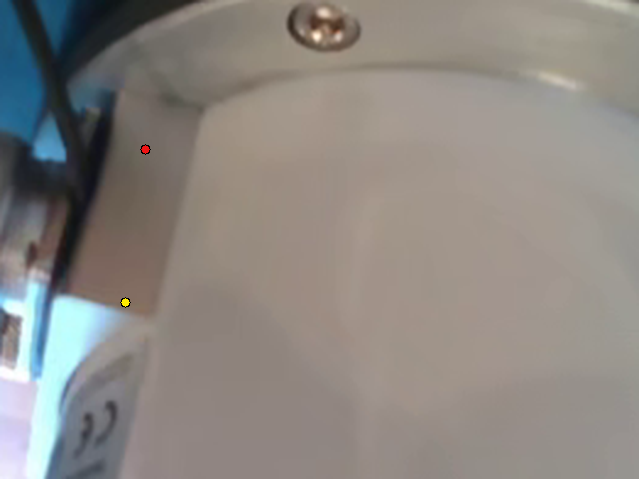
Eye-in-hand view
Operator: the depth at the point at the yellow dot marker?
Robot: That's 17.3 cm.
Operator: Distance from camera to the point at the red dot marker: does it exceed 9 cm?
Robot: Yep
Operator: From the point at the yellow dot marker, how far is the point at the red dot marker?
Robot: Approximately 2.3 cm.
